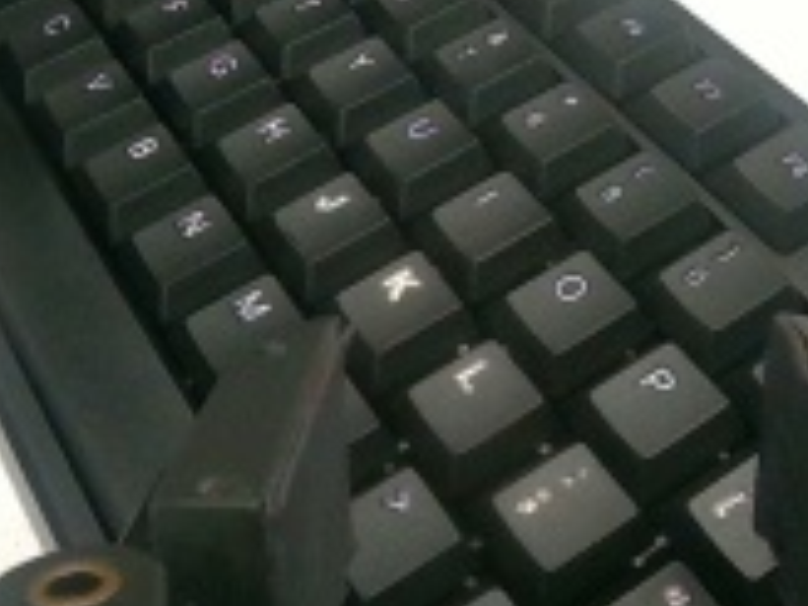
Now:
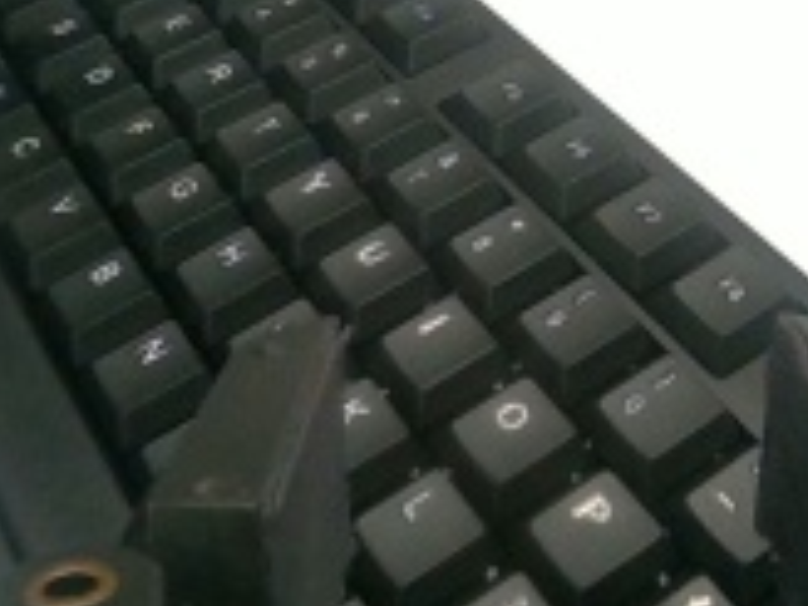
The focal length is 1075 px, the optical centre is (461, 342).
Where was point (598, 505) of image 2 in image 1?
[661, 375]
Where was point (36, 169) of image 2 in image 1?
[69, 47]
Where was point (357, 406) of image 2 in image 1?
[407, 278]
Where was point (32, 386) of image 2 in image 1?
[67, 260]
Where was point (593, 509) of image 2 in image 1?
[656, 379]
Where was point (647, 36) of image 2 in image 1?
out of view
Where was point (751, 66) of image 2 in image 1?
out of view
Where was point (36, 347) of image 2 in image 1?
[72, 221]
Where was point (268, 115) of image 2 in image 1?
out of view
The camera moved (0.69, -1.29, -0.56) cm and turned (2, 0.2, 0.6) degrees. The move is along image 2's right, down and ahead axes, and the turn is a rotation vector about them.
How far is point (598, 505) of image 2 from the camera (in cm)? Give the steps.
Match in image 1: (661, 375)
Lens distortion: small
Without the rotation = (661, 375) rotated by (-2, -0.2, -0.6) degrees = (658, 411)
Parallax in y = 411 - 505 = -94 px
Pixels from centre = 411 - 342 = 69 px
Depth = (focal length * move down - pixels from centre * move ahead) / parallax = (1075 * (-1.29) - 69 * (-0.56)) / (-94) = (-1386.75 - (-38.64)) / (-94) = -1348.11 / (-94) = 14.3 cm
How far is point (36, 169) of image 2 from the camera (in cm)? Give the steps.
Match in image 1: (69, 47)
Lens distortion: small
Without the rotation = (69, 47) rotated by (-2, -0.2, -0.6) degrees = (65, 91)
Parallax in y = 91 - 169 = -78 px
Pixels from centre = 91 - 342 = -251 px
Depth = (focal length * move down - pixels from centre * move ahead) / parallax = (1075 * (-1.29) - (-251) * (-0.56)) / (-78) = (-1386.75 - 140.56) / (-78) = -1527.31 / (-78) = 19.6 cm
